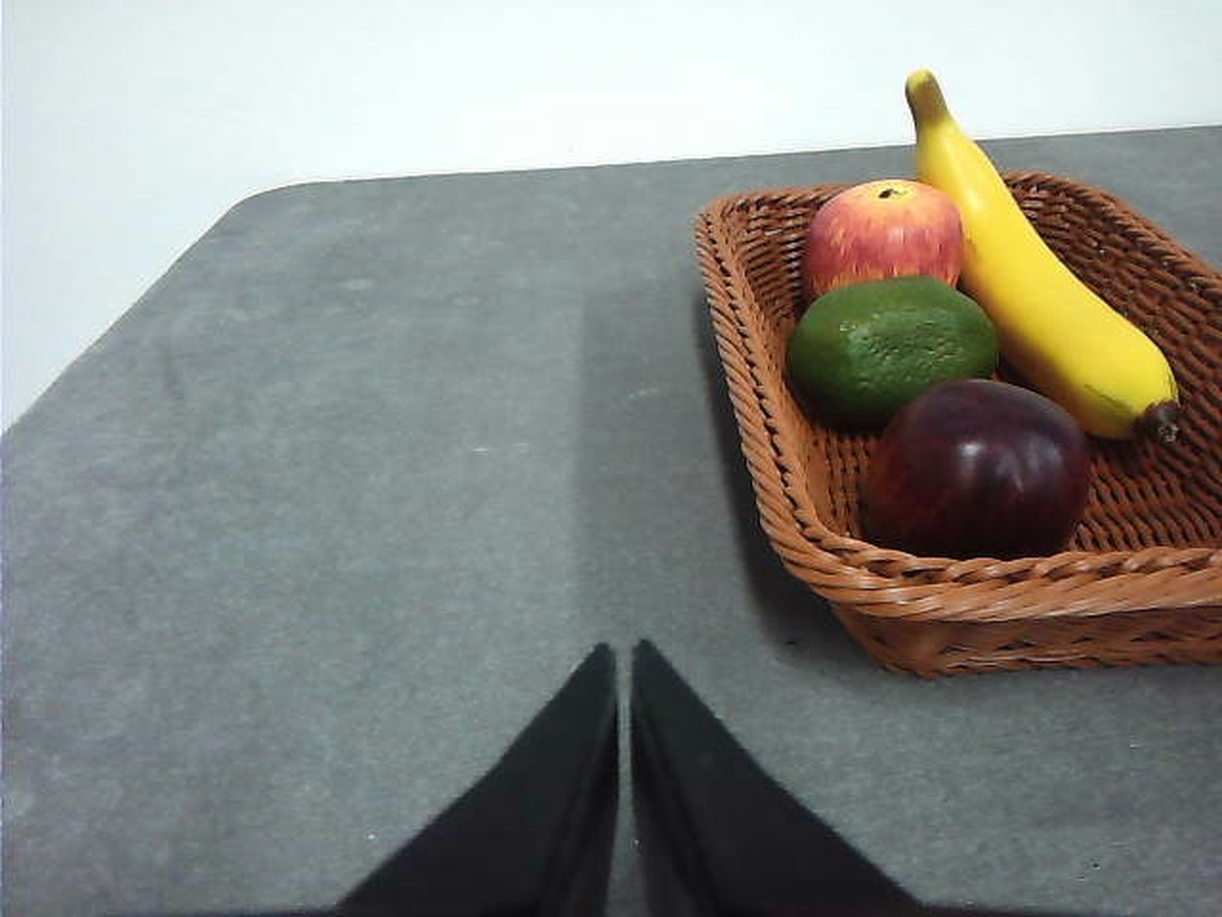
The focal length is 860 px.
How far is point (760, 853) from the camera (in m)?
0.073
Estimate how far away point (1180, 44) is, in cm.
66.9
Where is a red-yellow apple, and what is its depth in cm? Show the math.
Position in the image: (892, 228)
Opposite edges: (804, 247), (961, 225)
Span in pixels = sqrt((961 - 804)^2 + (247 - 225)^2) = 159 px
Physical span: about 6.6 cm
Distance = focal length * physical span / span in pixels = 860 * 6.6 / 159 = 35.7 cm
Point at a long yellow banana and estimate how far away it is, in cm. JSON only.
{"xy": [1079, 352], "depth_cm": 32.2}
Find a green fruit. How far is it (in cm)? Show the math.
Position in the image: (871, 342)
Opposite edges: (797, 386), (975, 302)
Span in pixels = sqrt((975 - 797)^2 + (386 - 302)^2) = 197 px
Physical span: about 7.4 cm
Distance = focal length * physical span / span in pixels = 860 * 7.4 / 197 = 32.3 cm
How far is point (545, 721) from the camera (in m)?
0.098
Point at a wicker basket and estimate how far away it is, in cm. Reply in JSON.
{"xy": [1131, 593], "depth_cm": 20.4}
